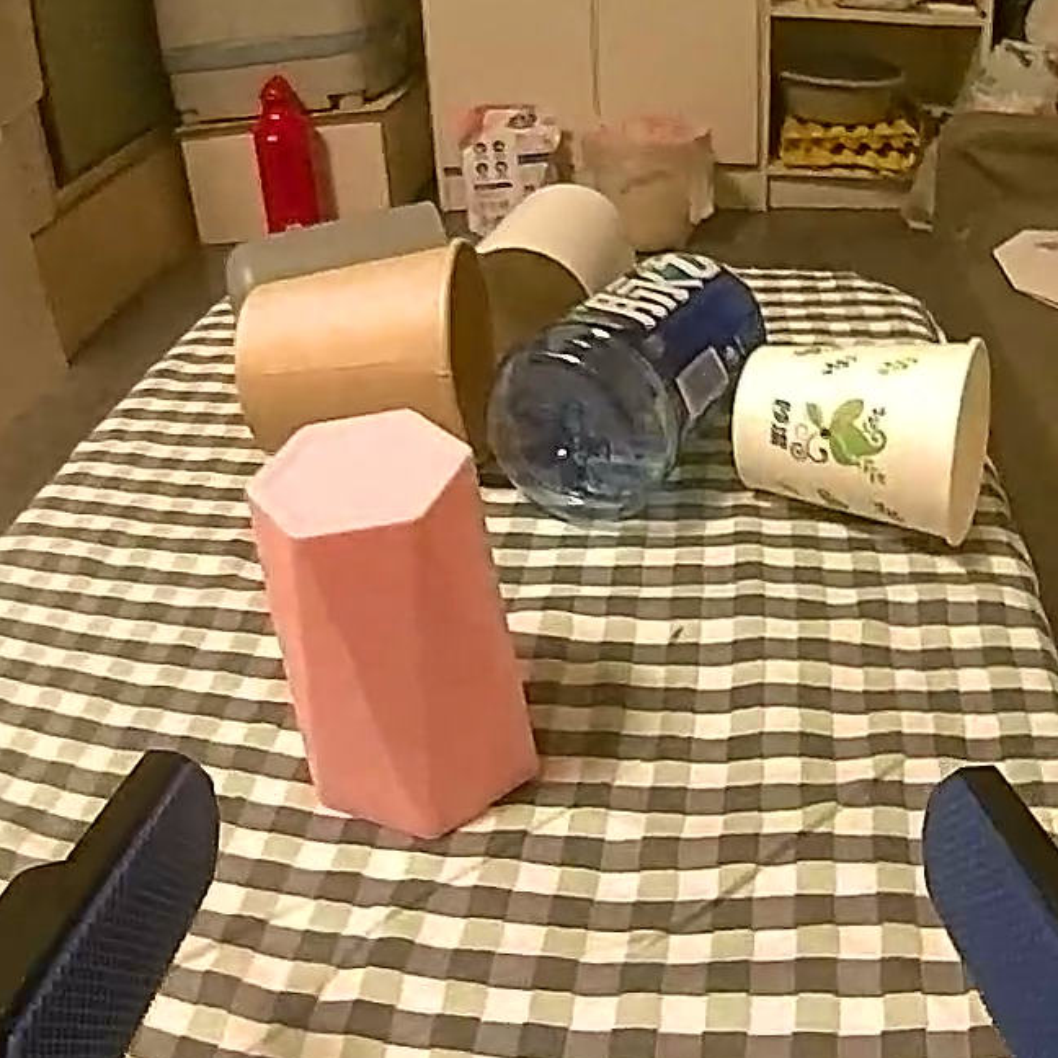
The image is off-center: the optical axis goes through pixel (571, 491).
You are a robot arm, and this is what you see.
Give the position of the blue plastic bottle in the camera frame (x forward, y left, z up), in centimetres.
(34.3, -0.4, 2.3)
